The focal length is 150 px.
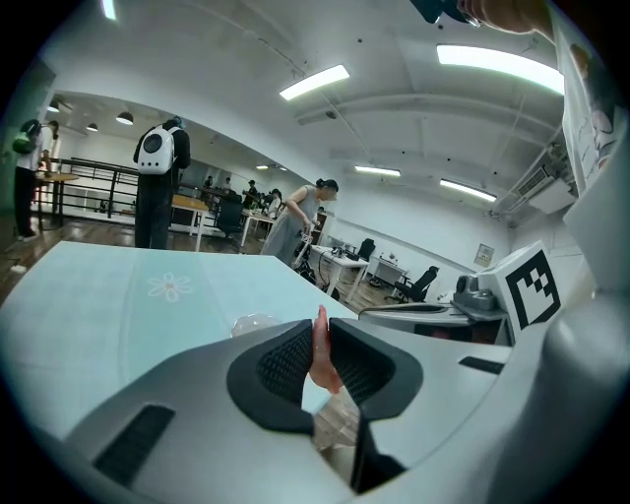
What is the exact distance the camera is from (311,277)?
1624 mm

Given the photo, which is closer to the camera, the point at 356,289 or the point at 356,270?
the point at 356,289

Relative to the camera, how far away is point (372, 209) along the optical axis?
450.3 cm

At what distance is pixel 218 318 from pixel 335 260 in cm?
141.4

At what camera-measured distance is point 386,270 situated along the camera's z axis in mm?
4159

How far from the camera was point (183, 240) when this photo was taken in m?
2.016

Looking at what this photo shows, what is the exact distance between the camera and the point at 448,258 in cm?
323.1

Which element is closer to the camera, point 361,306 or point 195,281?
point 195,281

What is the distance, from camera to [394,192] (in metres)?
4.124

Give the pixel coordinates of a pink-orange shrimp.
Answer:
(321, 352)

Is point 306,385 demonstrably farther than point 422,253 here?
No

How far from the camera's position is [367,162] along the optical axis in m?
3.698

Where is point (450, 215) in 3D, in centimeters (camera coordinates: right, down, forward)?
(366.6, -96.0, 321.2)

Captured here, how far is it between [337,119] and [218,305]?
3809 millimetres

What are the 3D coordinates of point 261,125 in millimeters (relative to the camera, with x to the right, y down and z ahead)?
(-1172, -2668, 2528)

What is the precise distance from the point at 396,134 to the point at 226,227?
3.821m

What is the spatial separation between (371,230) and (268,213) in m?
3.118

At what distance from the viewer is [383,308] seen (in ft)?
0.472
